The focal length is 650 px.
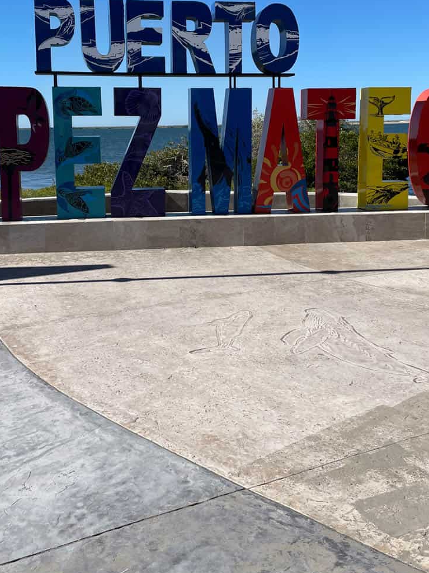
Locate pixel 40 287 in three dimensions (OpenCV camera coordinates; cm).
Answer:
(-253, 1, 946)

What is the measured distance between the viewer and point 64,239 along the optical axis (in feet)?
40.4

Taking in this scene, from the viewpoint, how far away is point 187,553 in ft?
11.3

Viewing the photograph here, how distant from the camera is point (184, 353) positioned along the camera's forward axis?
6.54 meters

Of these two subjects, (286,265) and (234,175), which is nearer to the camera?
(286,265)

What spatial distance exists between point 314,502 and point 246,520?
442 mm

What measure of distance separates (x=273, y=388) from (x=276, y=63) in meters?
9.24

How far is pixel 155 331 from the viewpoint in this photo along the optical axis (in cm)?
733

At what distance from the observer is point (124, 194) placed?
1288cm

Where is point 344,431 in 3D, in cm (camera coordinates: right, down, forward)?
(94, 103, 483)

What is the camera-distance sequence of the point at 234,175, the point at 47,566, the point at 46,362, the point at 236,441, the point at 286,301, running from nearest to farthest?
the point at 47,566, the point at 236,441, the point at 46,362, the point at 286,301, the point at 234,175

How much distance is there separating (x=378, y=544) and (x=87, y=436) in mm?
2126

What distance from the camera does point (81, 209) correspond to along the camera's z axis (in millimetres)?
12851

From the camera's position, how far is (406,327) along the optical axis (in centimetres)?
738

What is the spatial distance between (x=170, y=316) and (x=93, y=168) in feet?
65.1

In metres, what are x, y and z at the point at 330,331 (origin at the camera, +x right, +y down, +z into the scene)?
(1.28, 0.48, 7.26)

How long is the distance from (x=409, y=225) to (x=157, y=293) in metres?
6.82

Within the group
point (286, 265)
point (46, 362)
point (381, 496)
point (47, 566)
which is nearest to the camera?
point (47, 566)

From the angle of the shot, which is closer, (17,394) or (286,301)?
(17,394)

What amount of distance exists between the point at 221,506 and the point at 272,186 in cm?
1019

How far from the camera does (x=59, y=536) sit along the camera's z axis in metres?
3.57

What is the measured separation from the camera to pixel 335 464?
4339mm

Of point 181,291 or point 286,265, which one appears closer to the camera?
point 181,291
